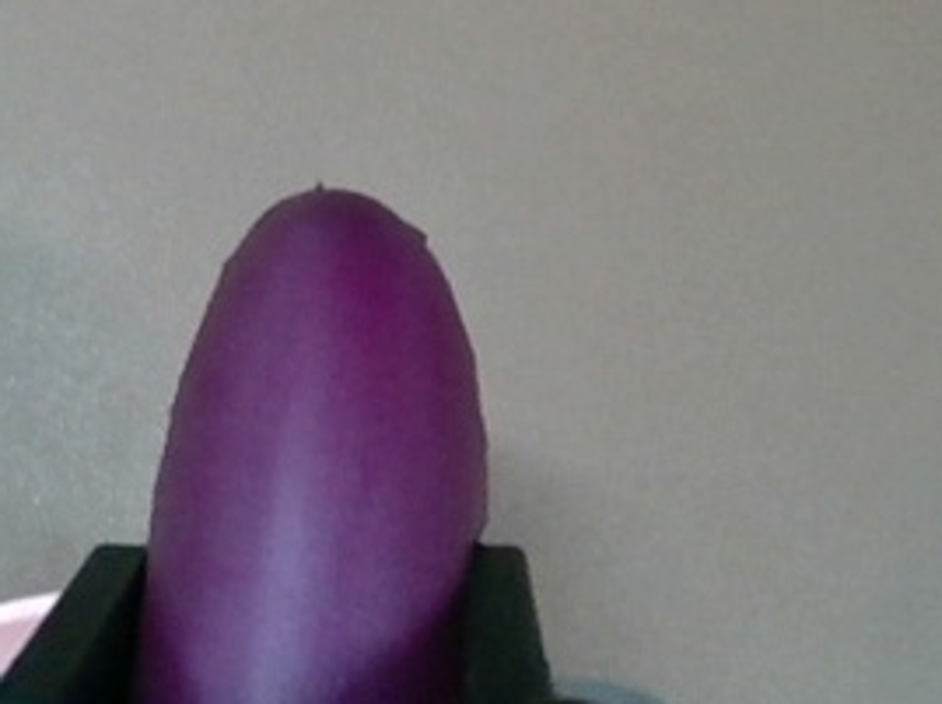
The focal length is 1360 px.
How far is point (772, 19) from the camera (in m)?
0.281
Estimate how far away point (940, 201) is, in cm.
27.0
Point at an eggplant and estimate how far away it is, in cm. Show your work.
Position in the image: (316, 502)
Opposite edges: (147, 548), (464, 581)
Size in the image = sqrt((464 - 147)^2 + (581 - 548)^2) = 319 px
Real size ≈ 3.3 cm
Distance = focal length * real size / size in the image = 1360 * 3.3 / 319 = 14.1 cm
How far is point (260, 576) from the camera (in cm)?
13.3
